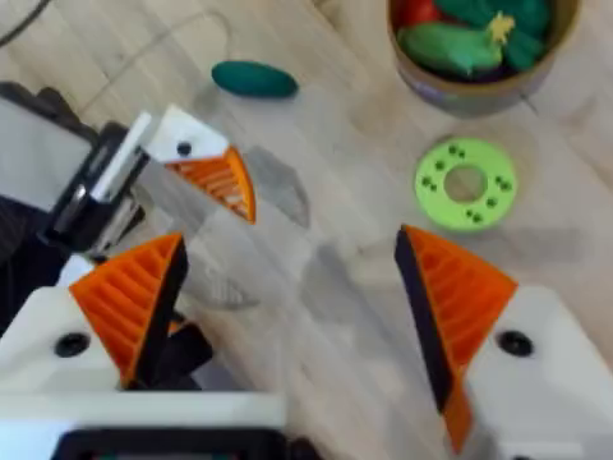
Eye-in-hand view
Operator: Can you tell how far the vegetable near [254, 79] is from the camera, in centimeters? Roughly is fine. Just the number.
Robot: 47
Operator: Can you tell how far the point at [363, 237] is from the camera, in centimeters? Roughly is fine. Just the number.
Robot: 48
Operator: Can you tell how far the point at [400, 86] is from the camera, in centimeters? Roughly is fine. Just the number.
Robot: 47
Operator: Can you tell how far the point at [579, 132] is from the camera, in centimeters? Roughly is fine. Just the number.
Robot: 44
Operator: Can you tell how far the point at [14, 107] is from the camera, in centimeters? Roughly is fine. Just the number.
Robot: 27
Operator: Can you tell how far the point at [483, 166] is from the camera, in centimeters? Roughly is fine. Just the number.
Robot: 44
